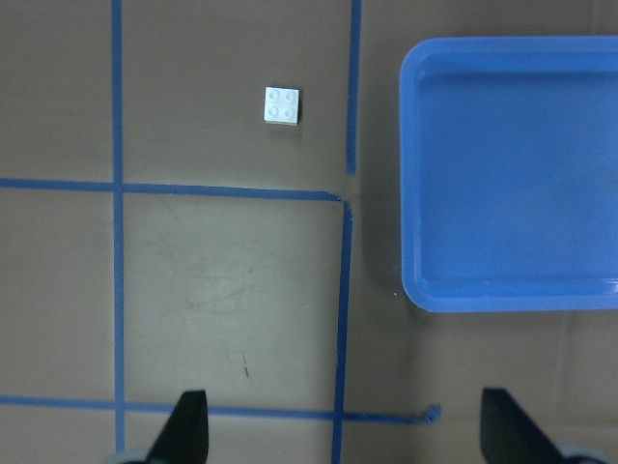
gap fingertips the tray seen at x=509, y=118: 39 cm.
